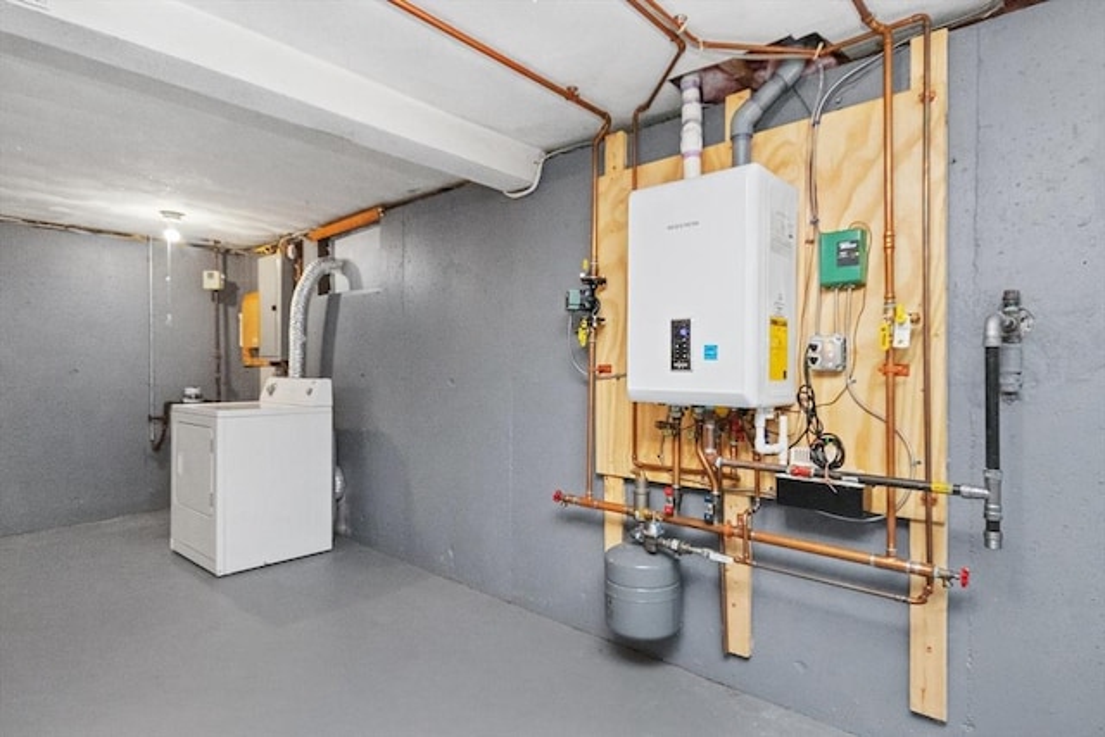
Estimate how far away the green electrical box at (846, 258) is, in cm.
186.5
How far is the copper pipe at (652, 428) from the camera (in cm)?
243.2
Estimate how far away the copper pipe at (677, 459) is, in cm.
228.3
